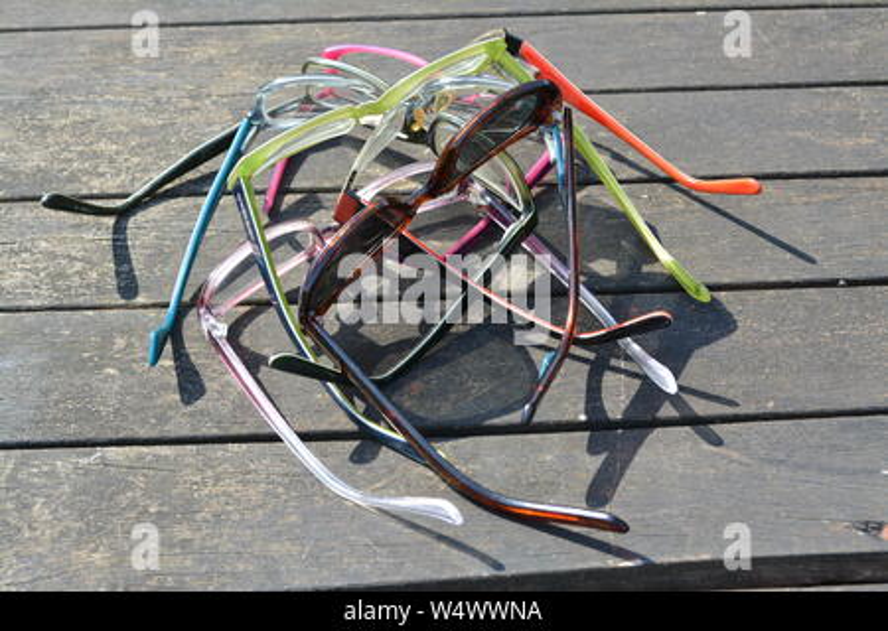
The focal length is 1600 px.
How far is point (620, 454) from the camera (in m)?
0.64
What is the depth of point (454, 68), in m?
0.69
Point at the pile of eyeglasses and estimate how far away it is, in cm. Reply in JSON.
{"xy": [391, 210], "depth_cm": 64.5}
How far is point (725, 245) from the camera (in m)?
0.72
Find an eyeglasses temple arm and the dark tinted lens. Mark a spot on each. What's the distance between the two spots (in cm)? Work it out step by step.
Eyeglasses temple arm: pixel (448, 468), depth: about 61.4 cm
Dark tinted lens: pixel (348, 259), depth: about 64.3 cm
Offset across the image: about 9.1 cm
Depth offset = 64.3 - 61.4 = 2.9 cm
Total distance = sqrt(offset across the image^2 + depth offset^2) = sqrt(9.1^2 + 2.9^2) = 9.6 cm
